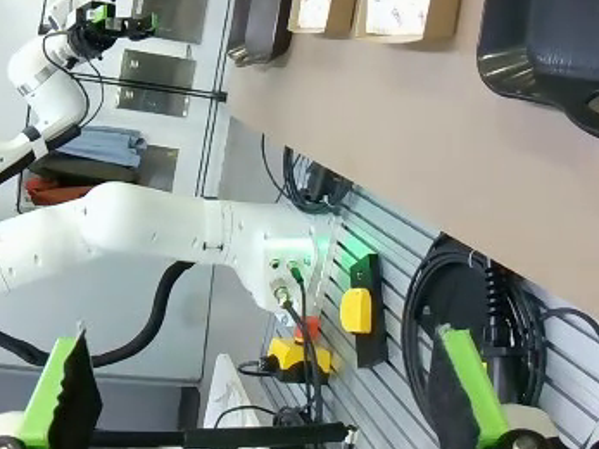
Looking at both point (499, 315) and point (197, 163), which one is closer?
point (499, 315)

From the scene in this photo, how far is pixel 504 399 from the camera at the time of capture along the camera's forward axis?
526mm

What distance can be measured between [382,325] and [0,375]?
14.280ft

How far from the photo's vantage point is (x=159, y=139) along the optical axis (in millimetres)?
4261

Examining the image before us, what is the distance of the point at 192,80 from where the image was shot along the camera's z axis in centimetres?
422.1

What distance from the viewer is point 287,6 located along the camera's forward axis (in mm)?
820

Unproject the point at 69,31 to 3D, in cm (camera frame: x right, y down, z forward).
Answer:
(-40.4, -33.7, 101.7)

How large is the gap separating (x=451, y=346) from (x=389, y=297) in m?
0.70

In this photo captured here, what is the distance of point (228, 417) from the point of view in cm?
112.2

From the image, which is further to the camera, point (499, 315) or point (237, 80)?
point (237, 80)

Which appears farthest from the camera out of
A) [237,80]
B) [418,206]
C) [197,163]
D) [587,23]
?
[197,163]

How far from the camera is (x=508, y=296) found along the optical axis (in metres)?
0.55

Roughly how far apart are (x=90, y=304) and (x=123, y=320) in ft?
0.90

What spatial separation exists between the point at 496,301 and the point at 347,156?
0.21 metres

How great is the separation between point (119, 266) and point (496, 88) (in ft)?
13.81

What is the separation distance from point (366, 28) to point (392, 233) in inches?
12.81

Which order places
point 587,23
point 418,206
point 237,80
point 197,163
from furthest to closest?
1. point 197,163
2. point 237,80
3. point 418,206
4. point 587,23

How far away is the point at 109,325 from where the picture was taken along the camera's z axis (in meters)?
4.47

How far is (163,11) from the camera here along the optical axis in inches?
158.80

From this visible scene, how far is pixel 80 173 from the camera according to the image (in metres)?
3.97

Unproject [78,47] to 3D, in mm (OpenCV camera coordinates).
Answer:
(-392, -312, 1035)

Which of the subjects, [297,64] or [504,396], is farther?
[297,64]

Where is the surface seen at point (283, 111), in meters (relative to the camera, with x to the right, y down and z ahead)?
(-0.020, -0.153, 0.839)
